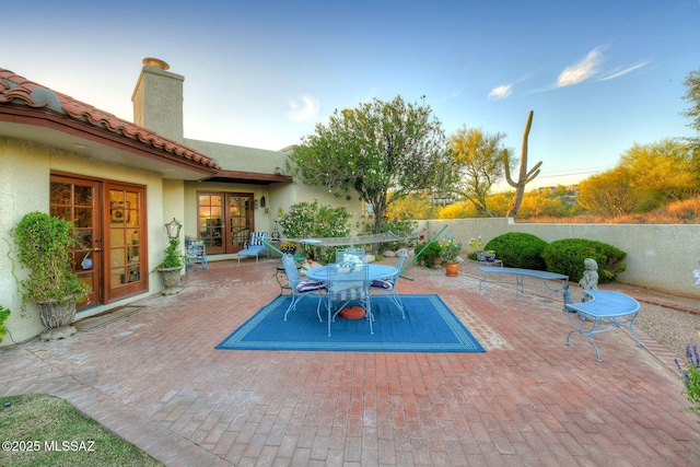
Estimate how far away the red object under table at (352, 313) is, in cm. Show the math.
Endpoints: (339, 312), (365, 312)
Real size ≈ 37.8 cm
Size in the image = 365 - 339 = 26 px
Focal length ≈ 290 px
Depth = focal length × real size / size in the image = 290 × 37.8 / 26 = 421.6 cm
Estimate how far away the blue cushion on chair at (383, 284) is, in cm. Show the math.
Endpoints: (371, 283), (393, 286)
Real size ≈ 33.9 cm
Size in the image = √((393 - 371)² + (286 - 283)²) = 22 px
Depth = focal length × real size / size in the image = 290 × 33.9 / 22 = 446.9 cm
